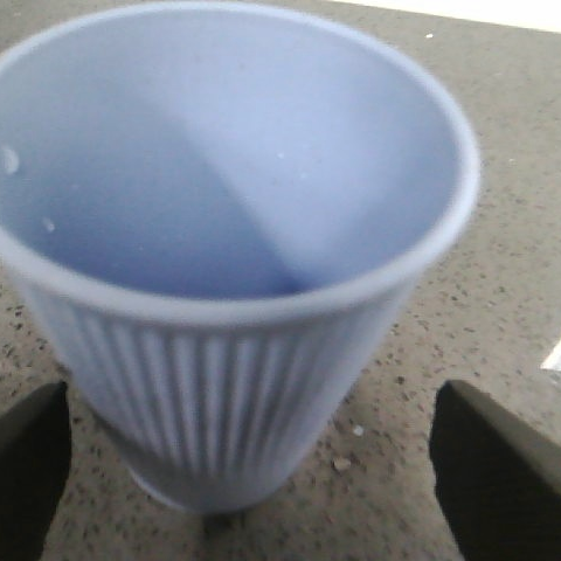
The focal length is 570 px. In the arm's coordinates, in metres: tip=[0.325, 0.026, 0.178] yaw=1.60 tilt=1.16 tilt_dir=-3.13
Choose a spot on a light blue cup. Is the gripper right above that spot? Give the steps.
Light blue cup: at (215, 189)
Where the gripper would land: (261, 471)
Gap right in the image ≈ -0.011 m
Gap up in the image ≈ 0.057 m
Image right, in the arm's axes = (cos(yaw), sin(yaw)) = (cos(1.60), sin(1.60)) = (-0.029, 1.000)
Image up, in the arm's axes = (-sin(yaw), cos(yaw)) = (-1.000, -0.029)
Move = gap right × image right + gap up × image up = -0.011 × (-0.029, 1.000) + 0.057 × (-1.000, -0.029) = (-0.057, -0.013) m
Goal = tip + move = (0.325, 0.026) + (-0.057, -0.013) = (0.268, 0.013) m
Distance to move = √((-0.057)² + (-0.013)²) = 0.058 m
Lined up (within 0.02 m)? 0.058 ≥ 0.02, so no
